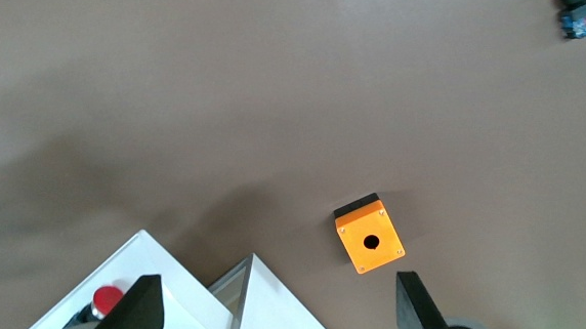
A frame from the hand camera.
Hey, how wide's the orange box?
(A) 0.07 meters
(B) 0.13 meters
Answer: (A)
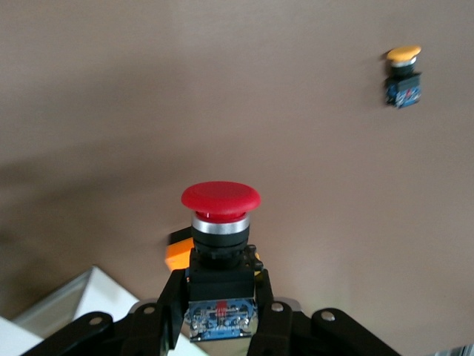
Hey, how wide's the red button located at (219, 202)?
(A) 0.04 meters
(B) 0.06 meters
Answer: (A)
